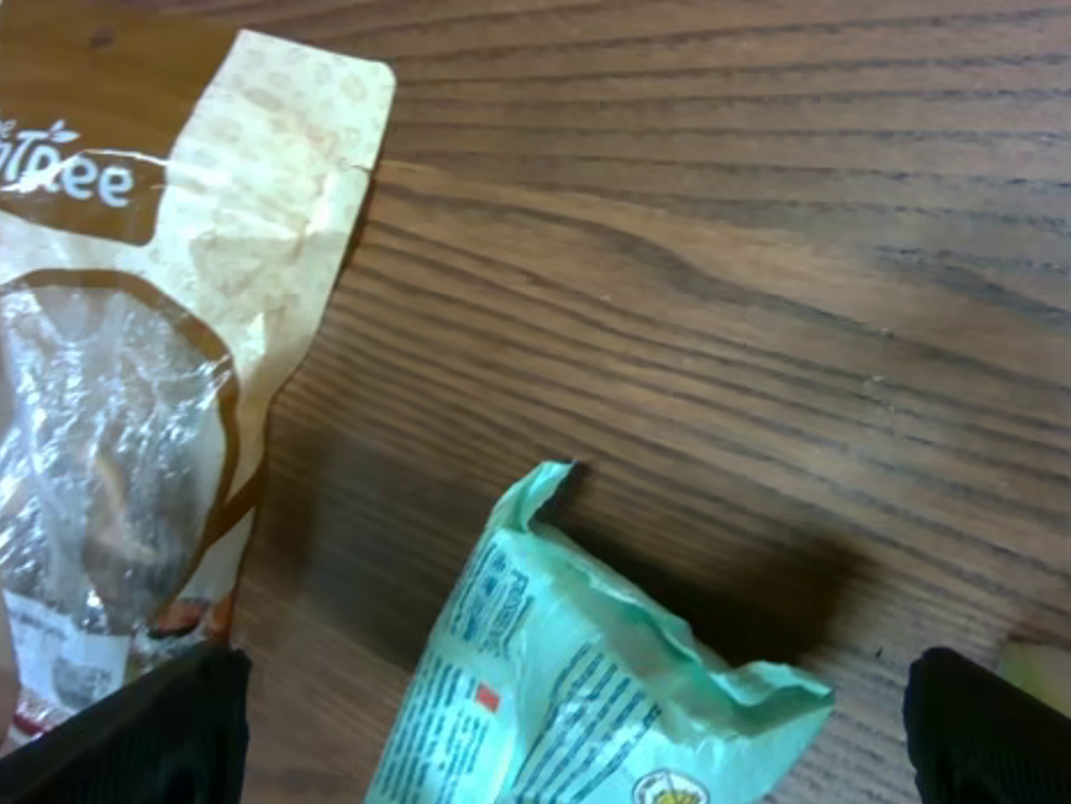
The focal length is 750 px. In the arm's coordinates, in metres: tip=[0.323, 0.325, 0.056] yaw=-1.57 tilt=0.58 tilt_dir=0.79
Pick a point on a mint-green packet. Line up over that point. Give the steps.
Mint-green packet: pixel (578, 722)
Where the gripper would land: (727, 572)
Offset right in the picture ≈ -0.016 m
Offset up in the picture ≈ -0.019 m
Picture right, in the arm's axes = (cos(yaw), sin(yaw)) = (cos(-1.57), sin(-1.57)) = (0.001, -1.000)
Picture up, in the arm's axes = (-sin(yaw), cos(yaw)) = (1.000, 0.001)
Move = offset right × picture right + offset up × picture up = -0.016 × (0.001, -1.000) + (-0.019) × (1.000, 0.001) = (-0.019, 0.016) m
Goal = tip + move = (0.323, 0.325) + (-0.019, 0.016) = (0.304, 0.341) m
Distance to move = √((-0.019)² + 0.016²) = 0.025 m
Lined up to begin with (within 0.02 m)? 0.025 ≥ 0.02, so no
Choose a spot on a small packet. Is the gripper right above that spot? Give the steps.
Small packet: pixel (122, 150)
Where the gripper would land: (727, 572)
Offset right in the picture ≈ -0.138 m
Offset up in the picture ≈ 0.094 m
Picture right, in the arm's axes = (cos(yaw), sin(yaw)) = (cos(-1.57), sin(-1.57)) = (0.001, -1.000)
Picture up, in the arm's axes = (-sin(yaw), cos(yaw)) = (1.000, 0.001)
Move = offset right × picture right + offset up × picture up = -0.138 × (0.001, -1.000) + 0.094 × (1.000, 0.001) = (0.094, 0.138) m
Goal = tip + move = (0.323, 0.325) + (0.094, 0.138) = (0.417, 0.463) m
Distance to move = √(0.094² + 0.138²) = 0.167 m
Lined up (within 0.02 m)? 0.167 ≥ 0.02, so no
